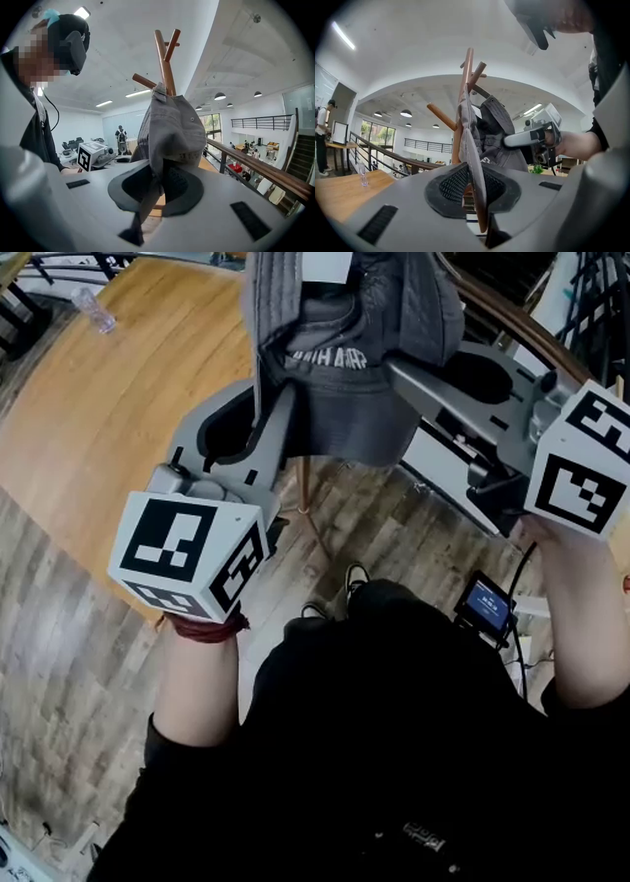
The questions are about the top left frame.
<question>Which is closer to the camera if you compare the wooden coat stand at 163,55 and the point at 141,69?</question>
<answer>the wooden coat stand at 163,55</answer>
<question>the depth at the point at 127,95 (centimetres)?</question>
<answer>298.5 cm</answer>
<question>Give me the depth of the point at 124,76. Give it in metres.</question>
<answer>2.700 m</answer>
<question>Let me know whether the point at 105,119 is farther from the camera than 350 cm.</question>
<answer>yes</answer>
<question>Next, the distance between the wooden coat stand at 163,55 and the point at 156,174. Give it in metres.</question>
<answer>0.279 m</answer>
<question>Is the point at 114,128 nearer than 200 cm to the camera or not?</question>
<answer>no</answer>
